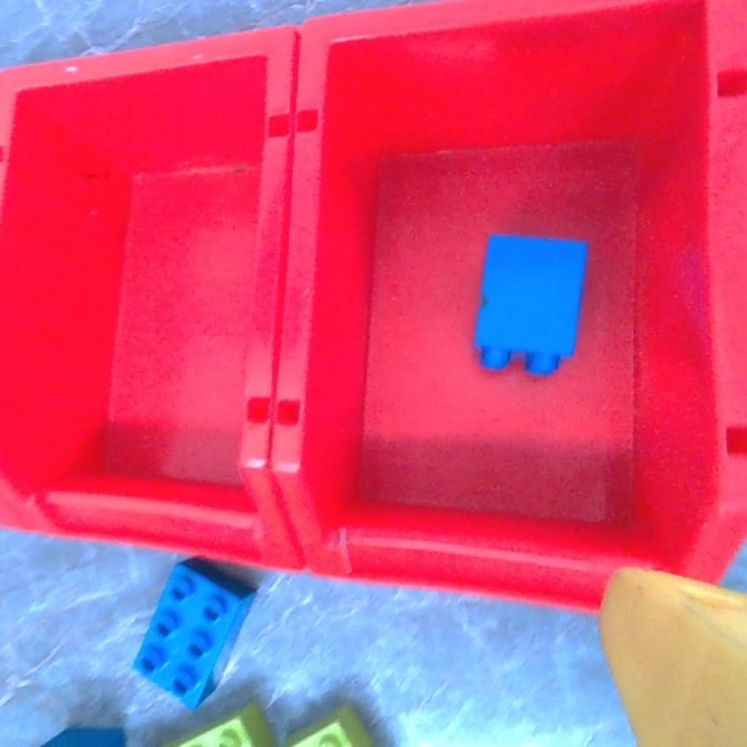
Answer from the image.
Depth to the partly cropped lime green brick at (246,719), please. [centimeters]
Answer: Estimated at 23.8 centimeters.
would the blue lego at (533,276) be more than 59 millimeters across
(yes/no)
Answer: No
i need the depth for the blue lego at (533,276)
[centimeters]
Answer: Its depth is about 20.2 centimeters.
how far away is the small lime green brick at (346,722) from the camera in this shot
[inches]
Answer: About 8.9 inches.
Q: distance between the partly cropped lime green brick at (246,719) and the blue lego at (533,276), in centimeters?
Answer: About 19.9 centimeters.
